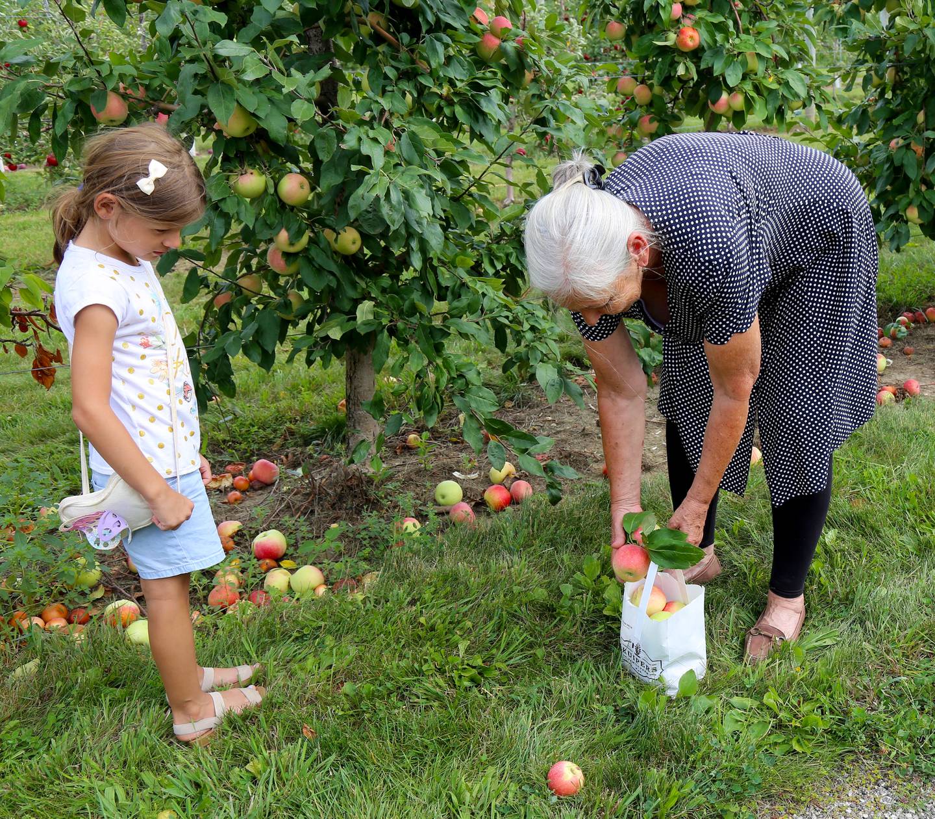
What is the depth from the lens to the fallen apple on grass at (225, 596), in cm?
240.8
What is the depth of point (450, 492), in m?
2.984
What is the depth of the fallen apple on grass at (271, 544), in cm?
263.1
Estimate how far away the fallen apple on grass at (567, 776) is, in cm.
169.8
